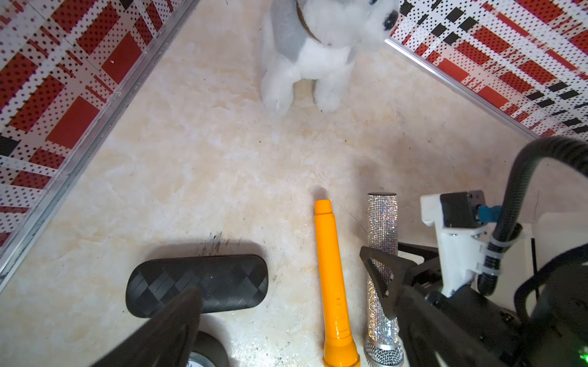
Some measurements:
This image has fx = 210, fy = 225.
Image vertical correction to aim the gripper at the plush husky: up
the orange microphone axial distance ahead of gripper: 7.7 cm
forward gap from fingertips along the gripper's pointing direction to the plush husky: 19.8 cm
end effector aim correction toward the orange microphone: 5.6 cm right; 21.5 cm down
